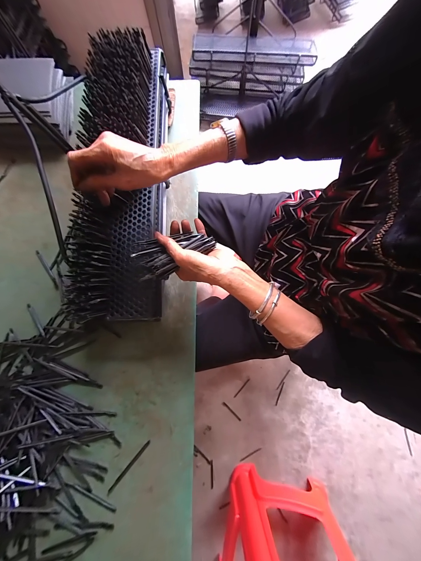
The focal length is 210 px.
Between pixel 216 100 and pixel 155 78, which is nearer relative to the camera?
pixel 155 78

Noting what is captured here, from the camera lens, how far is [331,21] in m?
1.360

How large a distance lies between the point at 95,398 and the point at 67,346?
0.116m

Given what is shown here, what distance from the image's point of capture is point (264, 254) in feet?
1.457

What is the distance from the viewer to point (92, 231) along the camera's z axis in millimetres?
379

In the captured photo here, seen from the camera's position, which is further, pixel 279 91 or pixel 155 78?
pixel 279 91

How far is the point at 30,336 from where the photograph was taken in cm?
45.0

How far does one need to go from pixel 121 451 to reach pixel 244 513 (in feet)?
2.229

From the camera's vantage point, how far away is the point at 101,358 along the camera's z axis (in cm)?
44.2

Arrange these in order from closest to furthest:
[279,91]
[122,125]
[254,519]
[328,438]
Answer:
[122,125]
[254,519]
[328,438]
[279,91]

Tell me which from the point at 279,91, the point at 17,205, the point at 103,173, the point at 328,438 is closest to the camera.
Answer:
the point at 103,173

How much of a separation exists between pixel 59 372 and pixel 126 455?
20.1cm

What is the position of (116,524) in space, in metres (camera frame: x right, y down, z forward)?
(-0.160, 0.415, 0.399)

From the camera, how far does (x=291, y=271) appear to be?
38.5 centimetres

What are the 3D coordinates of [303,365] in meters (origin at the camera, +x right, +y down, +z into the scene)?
(0.134, 0.118, 0.307)

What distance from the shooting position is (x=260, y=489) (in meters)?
0.815

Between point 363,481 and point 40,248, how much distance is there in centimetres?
144.9

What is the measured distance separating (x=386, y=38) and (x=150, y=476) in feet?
2.142

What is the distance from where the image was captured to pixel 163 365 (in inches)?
17.36

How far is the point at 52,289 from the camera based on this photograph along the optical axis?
0.468m

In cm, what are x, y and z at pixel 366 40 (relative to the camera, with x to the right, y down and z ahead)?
(14.0, -21.6, 16.9)

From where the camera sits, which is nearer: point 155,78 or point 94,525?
point 94,525

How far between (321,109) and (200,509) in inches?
51.78
